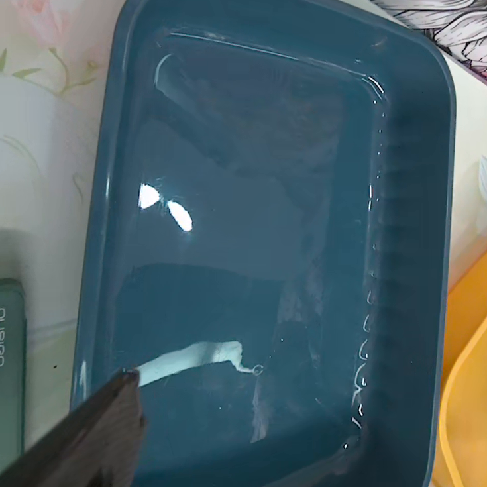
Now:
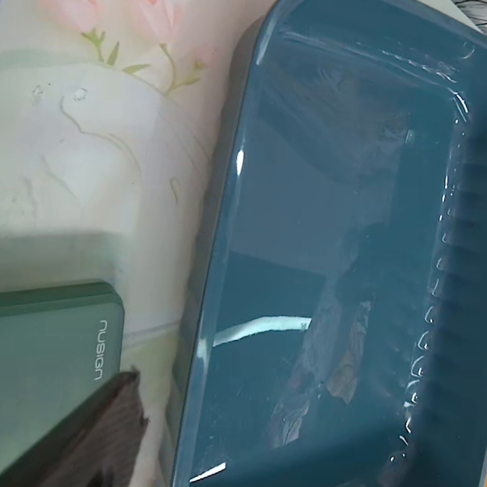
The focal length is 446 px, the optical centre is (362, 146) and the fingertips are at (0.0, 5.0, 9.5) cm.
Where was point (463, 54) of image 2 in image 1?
[373, 40]
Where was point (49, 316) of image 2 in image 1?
out of view
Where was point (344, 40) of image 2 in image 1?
[235, 32]
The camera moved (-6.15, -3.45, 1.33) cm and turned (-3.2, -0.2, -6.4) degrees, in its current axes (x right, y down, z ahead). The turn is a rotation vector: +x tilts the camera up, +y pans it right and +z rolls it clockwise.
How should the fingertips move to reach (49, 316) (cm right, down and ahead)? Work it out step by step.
In image 1: out of view, so can't triangulate
Depth by eye ≈ 19.6 cm
Right of the camera ≈ -13.8 cm
Down from the camera ≈ 7.0 cm
Offset = (right, down, depth) - fingertips = (-13.8, 7.0, 19.6) - (0.0, 5.0, 9.5) = (-13.8, 2.0, 10.1) cm
Between the fingers? no
